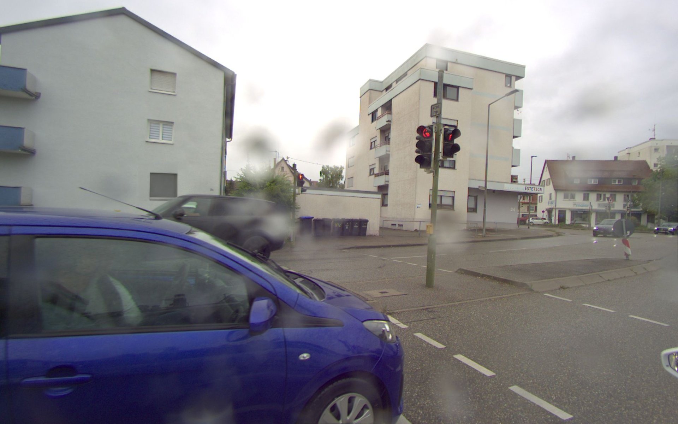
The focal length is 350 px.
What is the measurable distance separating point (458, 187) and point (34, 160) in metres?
27.9

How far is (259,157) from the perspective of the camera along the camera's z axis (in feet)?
57.7

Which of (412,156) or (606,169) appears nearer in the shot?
(412,156)

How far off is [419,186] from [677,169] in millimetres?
54836

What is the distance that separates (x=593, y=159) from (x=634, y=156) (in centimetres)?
885

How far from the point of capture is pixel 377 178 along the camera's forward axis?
111 ft

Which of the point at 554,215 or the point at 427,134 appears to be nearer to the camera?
the point at 427,134

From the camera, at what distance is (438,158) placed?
6.77 metres

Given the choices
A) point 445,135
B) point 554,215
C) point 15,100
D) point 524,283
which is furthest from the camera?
point 554,215

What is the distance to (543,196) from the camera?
232ft

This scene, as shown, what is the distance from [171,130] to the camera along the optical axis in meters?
19.1

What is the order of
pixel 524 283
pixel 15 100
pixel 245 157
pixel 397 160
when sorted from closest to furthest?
pixel 524 283 → pixel 15 100 → pixel 397 160 → pixel 245 157

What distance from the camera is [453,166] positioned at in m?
29.3

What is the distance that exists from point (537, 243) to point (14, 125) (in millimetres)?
25328

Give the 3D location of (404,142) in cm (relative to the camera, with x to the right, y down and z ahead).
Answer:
(542, -596, 2991)

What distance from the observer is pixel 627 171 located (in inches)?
2573

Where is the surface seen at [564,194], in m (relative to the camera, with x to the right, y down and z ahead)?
(45.14, -3.93, 70.44)

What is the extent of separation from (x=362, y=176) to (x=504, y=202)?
1474 centimetres

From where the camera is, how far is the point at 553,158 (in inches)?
2784

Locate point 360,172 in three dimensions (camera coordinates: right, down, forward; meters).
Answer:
(2.11, -4.63, 39.60)

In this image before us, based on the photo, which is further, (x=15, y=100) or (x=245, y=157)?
(x=245, y=157)

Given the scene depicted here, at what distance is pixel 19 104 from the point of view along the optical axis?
1689 cm

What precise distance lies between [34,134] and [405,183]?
78.7 ft
